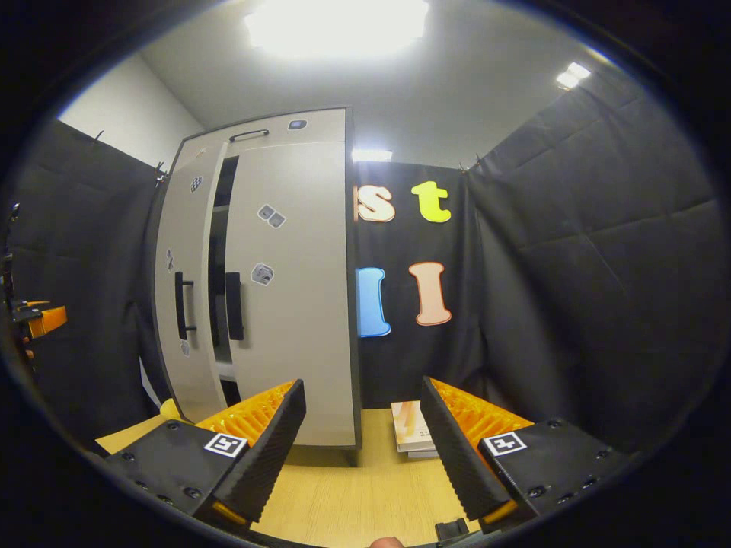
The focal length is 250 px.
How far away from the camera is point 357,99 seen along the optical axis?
4.961ft

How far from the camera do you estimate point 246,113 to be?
5.062 ft

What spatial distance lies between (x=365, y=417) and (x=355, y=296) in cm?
64.8

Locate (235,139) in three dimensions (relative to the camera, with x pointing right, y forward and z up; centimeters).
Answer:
(-34.4, 48.5, 41.2)

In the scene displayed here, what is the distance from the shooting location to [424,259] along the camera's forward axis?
1036mm

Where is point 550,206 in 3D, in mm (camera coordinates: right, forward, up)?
(639, 624, 268)

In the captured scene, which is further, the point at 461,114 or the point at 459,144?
the point at 459,144

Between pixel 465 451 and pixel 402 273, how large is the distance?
3.093ft

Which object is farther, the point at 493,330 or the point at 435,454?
the point at 493,330

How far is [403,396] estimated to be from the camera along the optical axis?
90.5cm

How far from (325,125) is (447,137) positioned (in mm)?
1915

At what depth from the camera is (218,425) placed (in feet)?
0.246

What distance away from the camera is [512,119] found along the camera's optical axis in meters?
1.427

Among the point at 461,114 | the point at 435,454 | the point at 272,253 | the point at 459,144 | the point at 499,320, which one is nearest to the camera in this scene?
the point at 272,253

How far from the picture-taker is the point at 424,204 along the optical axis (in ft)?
3.638

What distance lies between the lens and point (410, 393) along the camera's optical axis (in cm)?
91.5

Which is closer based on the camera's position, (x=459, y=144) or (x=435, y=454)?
(x=435, y=454)

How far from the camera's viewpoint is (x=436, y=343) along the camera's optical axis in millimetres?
972

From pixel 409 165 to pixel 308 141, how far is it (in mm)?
832

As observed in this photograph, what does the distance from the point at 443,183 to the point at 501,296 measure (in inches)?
28.45

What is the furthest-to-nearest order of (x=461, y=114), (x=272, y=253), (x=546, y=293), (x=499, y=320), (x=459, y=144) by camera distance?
1. (x=459, y=144)
2. (x=461, y=114)
3. (x=499, y=320)
4. (x=546, y=293)
5. (x=272, y=253)

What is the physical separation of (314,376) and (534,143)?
1.105 metres

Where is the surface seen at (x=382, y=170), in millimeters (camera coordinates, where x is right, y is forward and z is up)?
(89, 1129, 601)
